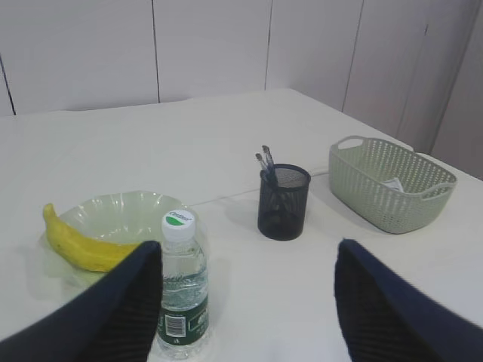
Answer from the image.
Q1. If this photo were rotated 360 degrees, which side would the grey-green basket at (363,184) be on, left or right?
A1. right

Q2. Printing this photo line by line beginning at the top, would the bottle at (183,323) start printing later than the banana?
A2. yes

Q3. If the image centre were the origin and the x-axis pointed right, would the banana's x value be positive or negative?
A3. negative

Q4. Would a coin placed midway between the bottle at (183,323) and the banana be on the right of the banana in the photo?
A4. yes

